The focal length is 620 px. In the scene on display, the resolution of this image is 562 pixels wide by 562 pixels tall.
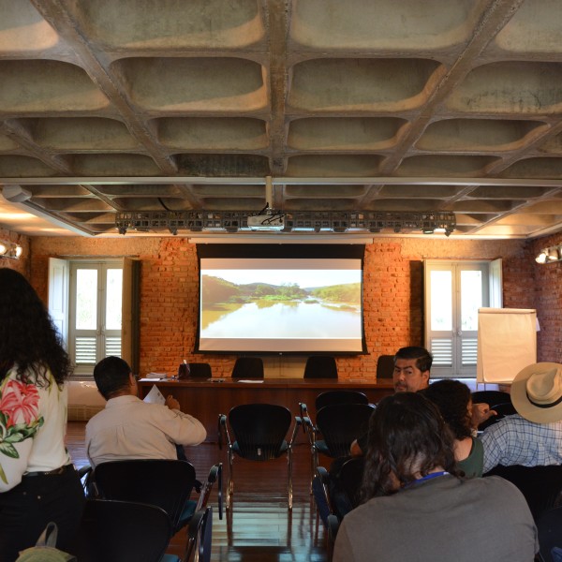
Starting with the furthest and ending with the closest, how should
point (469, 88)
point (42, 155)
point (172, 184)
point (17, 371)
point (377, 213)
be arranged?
point (377, 213), point (172, 184), point (42, 155), point (469, 88), point (17, 371)

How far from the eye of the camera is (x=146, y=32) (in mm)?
3443

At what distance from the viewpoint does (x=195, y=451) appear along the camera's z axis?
7770mm

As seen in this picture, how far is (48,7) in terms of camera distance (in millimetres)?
3105

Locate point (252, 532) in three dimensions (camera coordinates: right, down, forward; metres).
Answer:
(-0.21, 1.89, 4.62)

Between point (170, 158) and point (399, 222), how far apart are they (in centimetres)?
364

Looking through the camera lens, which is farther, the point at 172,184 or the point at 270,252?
the point at 270,252

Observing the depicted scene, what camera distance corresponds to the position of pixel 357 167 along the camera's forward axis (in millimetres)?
6605

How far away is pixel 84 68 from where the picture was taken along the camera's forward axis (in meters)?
3.90

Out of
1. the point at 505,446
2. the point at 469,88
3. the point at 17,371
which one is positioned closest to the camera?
the point at 17,371

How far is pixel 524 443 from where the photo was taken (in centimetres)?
329

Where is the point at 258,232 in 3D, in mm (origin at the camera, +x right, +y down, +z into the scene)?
(-380, -832, 10633)

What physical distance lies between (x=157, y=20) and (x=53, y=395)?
2263 millimetres

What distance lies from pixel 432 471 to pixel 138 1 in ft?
9.87

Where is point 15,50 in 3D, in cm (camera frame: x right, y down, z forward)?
(-152, -132, 352)

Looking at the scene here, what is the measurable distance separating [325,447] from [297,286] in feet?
17.4

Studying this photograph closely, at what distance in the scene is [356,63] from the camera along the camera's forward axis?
4422 mm

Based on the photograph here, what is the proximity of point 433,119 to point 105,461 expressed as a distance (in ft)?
11.2

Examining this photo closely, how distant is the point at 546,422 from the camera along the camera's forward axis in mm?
3227

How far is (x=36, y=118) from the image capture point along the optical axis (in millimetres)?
5391

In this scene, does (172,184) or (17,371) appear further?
(172,184)

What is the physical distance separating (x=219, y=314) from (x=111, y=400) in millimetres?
7386

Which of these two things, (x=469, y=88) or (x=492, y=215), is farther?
(x=492, y=215)
